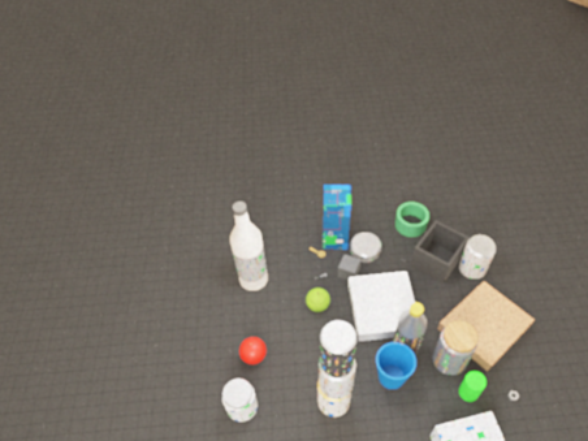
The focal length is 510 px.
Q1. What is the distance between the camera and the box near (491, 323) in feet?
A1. About 4.1 feet.

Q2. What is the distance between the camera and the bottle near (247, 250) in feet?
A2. About 4.1 feet.

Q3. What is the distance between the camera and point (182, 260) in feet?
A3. About 4.8 feet.

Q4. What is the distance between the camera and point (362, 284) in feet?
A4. About 4.4 feet.

